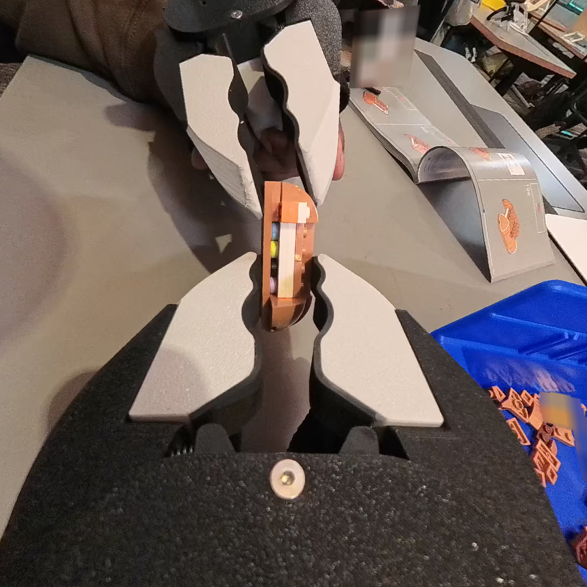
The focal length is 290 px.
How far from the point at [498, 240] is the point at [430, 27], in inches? The straight-line distance between the point at [430, 27] and the point at [498, 240] is 83.1 inches.
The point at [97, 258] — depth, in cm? From where the picture was taken, the point at [97, 258] is about 16.8 centimetres away.
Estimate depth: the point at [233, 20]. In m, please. Relative to the camera, the point at [233, 20] sits at a depth of 0.135 metres.
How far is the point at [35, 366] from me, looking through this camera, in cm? The distance between the lens and the point at [35, 366] is 13.5 centimetres.
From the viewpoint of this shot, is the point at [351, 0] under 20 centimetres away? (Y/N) N
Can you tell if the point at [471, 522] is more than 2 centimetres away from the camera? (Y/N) Y
